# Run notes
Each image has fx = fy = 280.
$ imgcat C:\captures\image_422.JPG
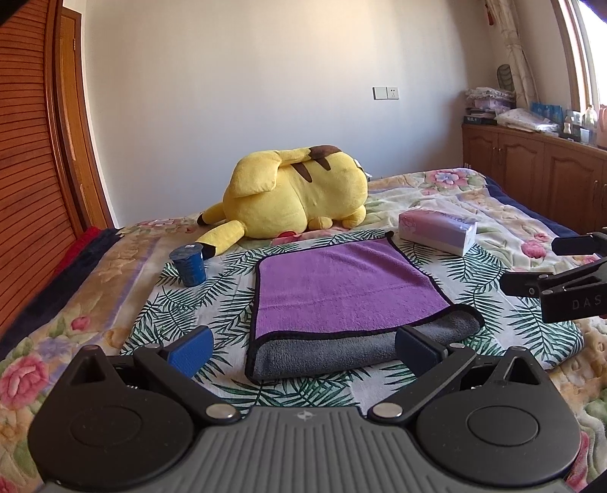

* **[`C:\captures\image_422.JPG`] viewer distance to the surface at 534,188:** 1.058 meters
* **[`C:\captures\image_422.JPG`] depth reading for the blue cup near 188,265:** 0.467 meters
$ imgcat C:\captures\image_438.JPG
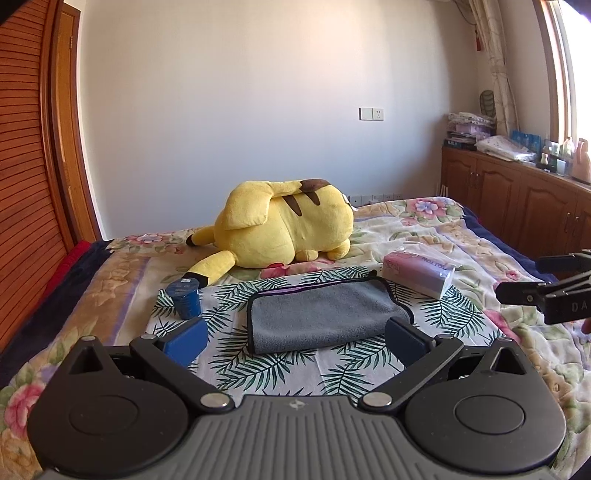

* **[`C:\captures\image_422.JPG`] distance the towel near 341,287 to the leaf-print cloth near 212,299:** 0.210 meters
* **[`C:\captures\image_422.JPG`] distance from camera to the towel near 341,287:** 0.427 meters
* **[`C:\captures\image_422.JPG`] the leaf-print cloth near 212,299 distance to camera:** 0.447 meters
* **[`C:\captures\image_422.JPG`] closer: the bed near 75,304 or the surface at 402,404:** the surface at 402,404
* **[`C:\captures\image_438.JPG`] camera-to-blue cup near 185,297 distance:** 0.465 meters
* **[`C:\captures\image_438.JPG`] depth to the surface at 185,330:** 0.114 meters
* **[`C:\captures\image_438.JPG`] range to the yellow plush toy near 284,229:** 0.684 meters
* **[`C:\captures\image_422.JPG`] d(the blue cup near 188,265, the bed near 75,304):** 0.285 meters
